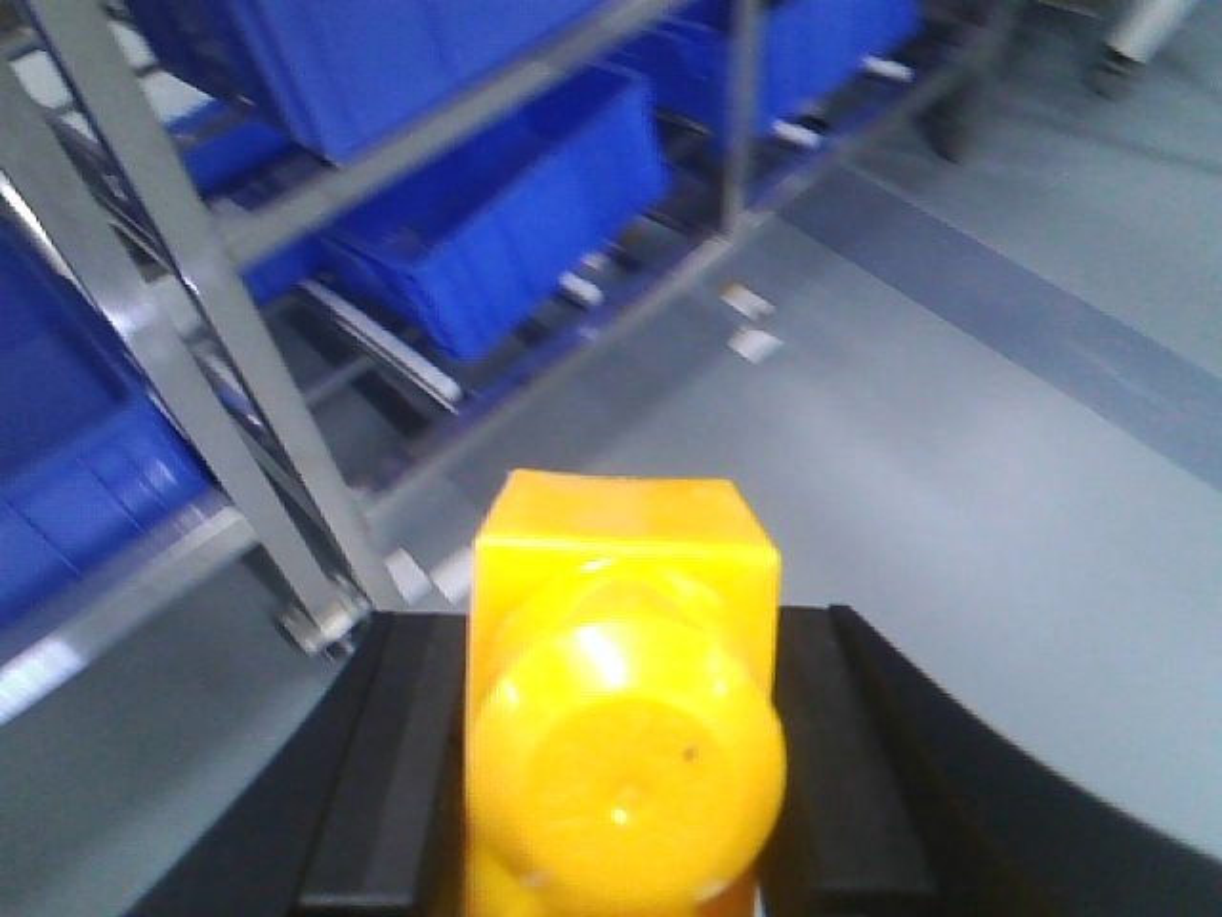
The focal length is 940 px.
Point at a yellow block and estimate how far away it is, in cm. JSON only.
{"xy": [627, 736], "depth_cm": 8.0}
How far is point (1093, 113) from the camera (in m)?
1.868
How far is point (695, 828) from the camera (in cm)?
8.3
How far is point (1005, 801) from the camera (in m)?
0.074
